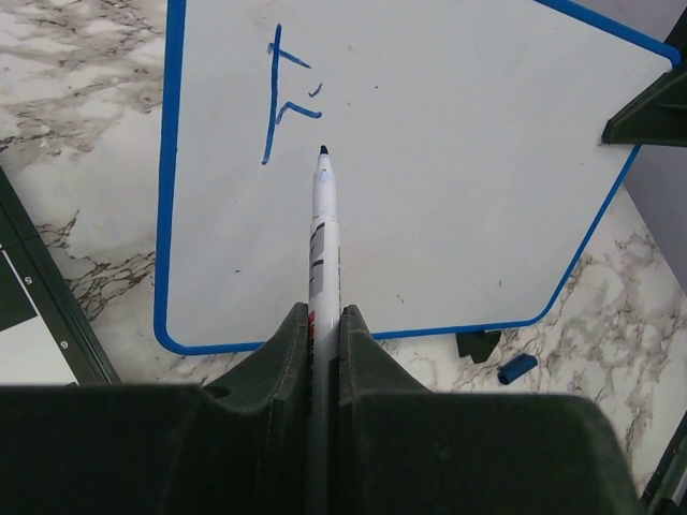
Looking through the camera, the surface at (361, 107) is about 19.3 cm away.
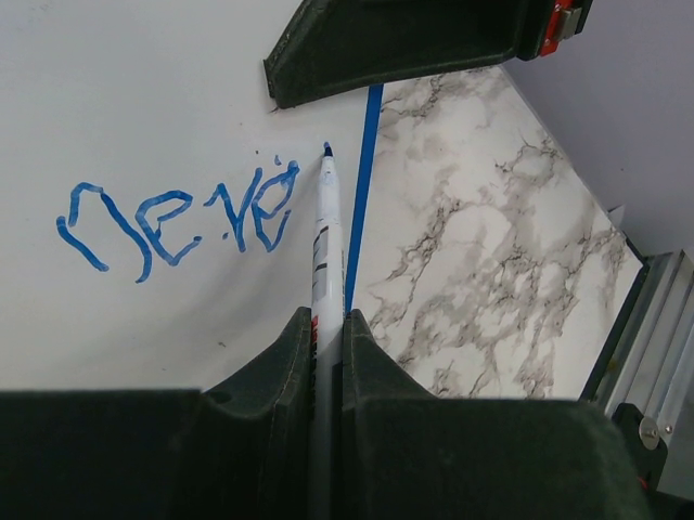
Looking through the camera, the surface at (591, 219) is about 43.7 cm away.
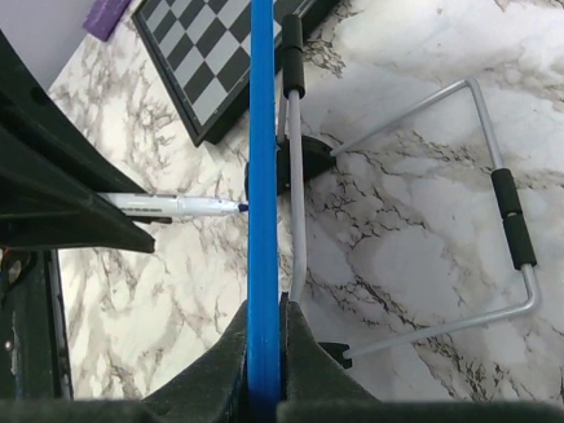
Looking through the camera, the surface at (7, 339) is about 61.2 cm away.
